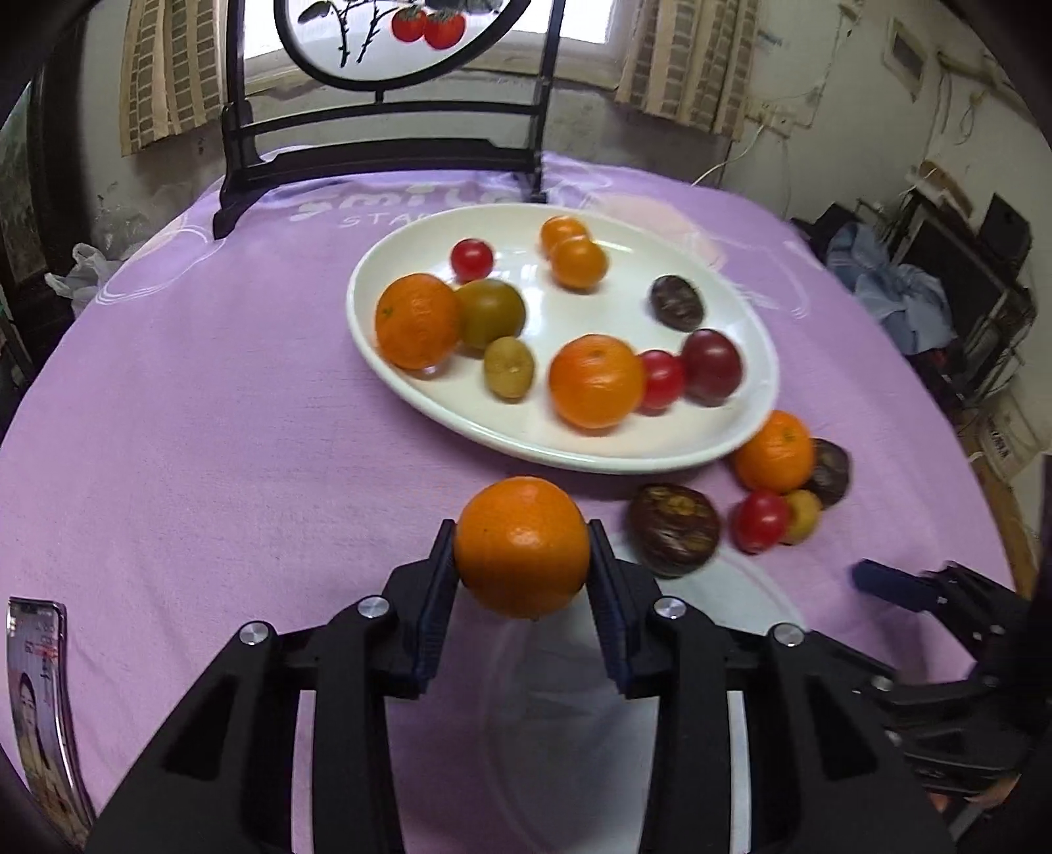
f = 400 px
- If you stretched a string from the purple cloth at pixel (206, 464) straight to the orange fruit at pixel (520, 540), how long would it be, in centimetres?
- 16.4 cm
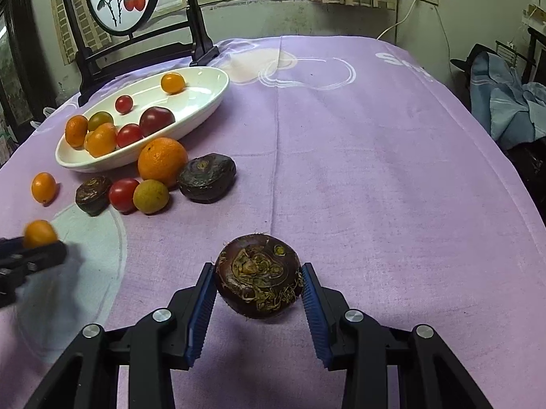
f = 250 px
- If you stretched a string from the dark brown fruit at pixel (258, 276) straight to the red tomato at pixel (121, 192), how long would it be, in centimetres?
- 14.0 cm
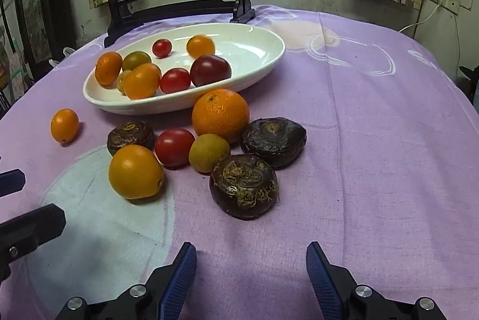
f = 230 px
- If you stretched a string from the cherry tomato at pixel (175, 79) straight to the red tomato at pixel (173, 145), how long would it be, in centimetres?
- 8.6 cm
